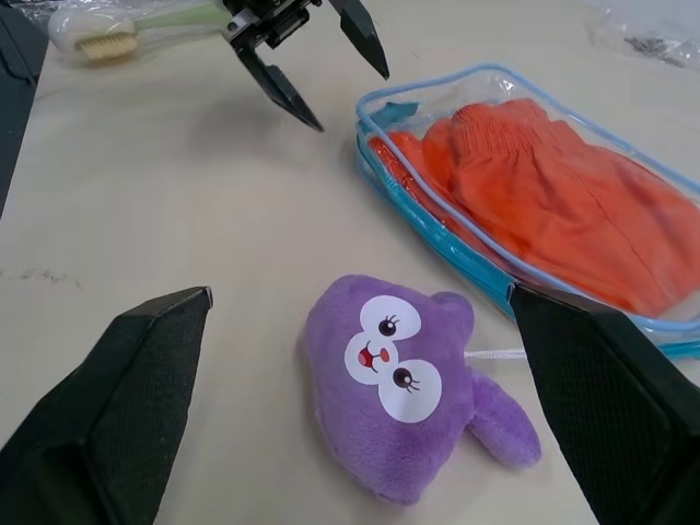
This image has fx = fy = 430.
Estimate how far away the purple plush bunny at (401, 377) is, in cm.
17.9
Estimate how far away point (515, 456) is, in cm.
18.3
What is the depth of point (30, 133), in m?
0.372
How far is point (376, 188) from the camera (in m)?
0.322
